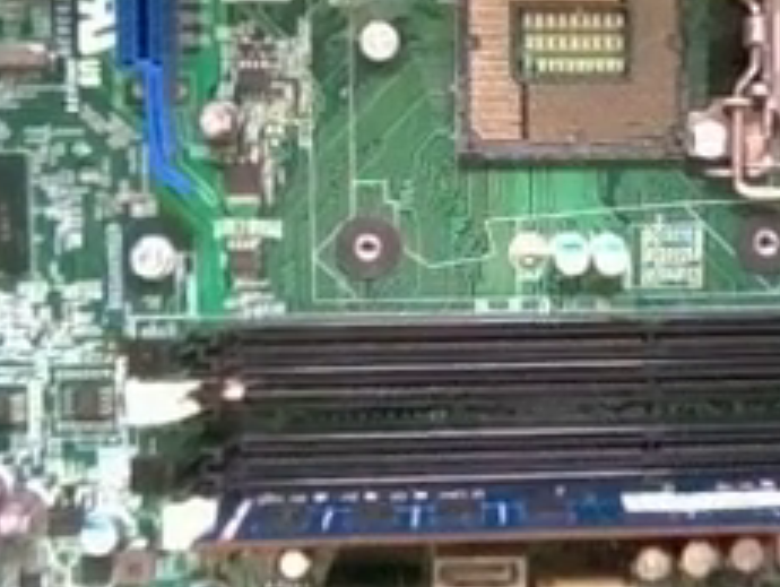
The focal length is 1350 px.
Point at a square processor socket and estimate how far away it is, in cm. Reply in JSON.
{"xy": [571, 18], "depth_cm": 24.8}
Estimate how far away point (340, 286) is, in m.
0.248
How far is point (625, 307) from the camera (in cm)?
25.3
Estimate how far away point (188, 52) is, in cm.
24.3
